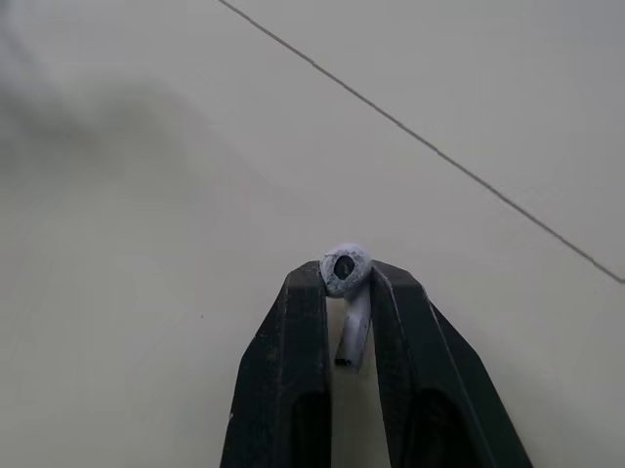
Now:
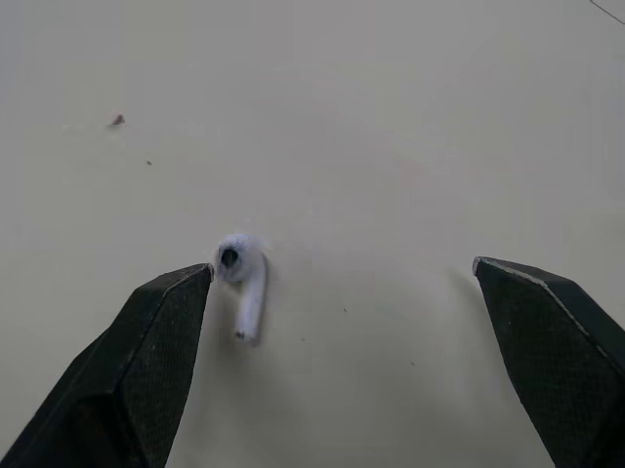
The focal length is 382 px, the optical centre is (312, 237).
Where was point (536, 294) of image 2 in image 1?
on the gripper
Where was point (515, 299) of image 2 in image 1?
on the gripper
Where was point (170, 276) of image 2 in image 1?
on the gripper
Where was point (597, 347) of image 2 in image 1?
on the gripper
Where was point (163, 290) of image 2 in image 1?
on the gripper
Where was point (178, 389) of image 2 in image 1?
on the gripper
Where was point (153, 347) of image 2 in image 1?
on the gripper
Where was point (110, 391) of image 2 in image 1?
on the gripper
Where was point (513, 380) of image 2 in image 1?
on the gripper
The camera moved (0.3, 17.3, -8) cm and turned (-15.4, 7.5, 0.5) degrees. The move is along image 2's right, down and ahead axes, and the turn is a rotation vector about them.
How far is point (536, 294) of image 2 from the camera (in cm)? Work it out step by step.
Match in image 1: it moves with the camera, so can't triangulate
Depth ≈ 7.4 cm
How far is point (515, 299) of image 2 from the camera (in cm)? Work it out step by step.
Match in image 1: it moves with the camera, so can't triangulate
Depth ≈ 8.2 cm
